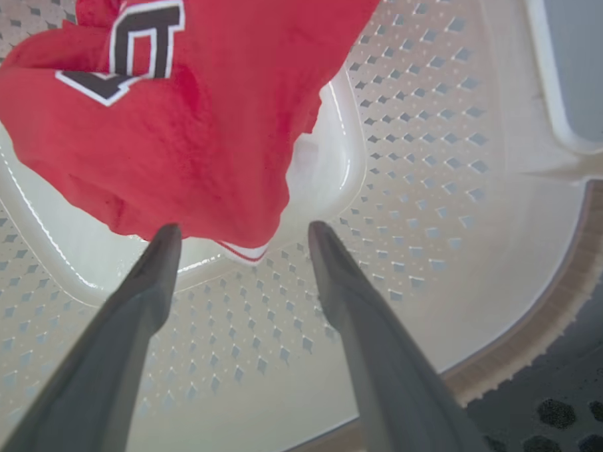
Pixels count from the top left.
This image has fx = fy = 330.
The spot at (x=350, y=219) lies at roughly 26 cm from the camera.
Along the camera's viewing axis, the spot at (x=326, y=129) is 25 cm out.
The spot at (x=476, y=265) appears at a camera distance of 17 cm.
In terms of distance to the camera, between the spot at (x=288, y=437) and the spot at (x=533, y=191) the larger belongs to the spot at (x=533, y=191).
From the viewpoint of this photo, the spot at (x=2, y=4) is 13 cm away.
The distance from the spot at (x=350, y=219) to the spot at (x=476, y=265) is 10 cm.
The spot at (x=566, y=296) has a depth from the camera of 14 cm.
